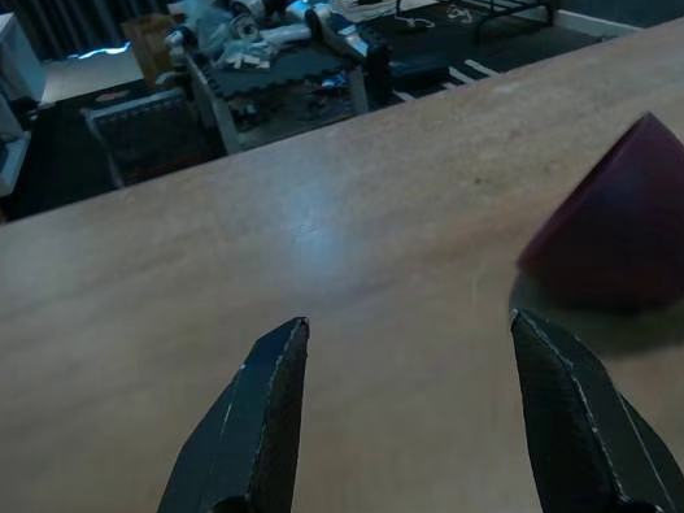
camera proximity the surface at (35, 227) vs the surface at (284, 226):
The surface at (284, 226).
camera proximity the surface at (493, 153) vs the surface at (290, 425):
The surface at (290, 425).
camera proximity the surface at (567, 112) vs the surface at (104, 398):
The surface at (104, 398).
depth at the surface at (408, 213):
33.6 cm.
dist the surface at (104, 398) to the surface at (567, 112):
38.4 cm.
the surface at (290, 425) ↔ the surface at (408, 213) distance:
25.8 cm.
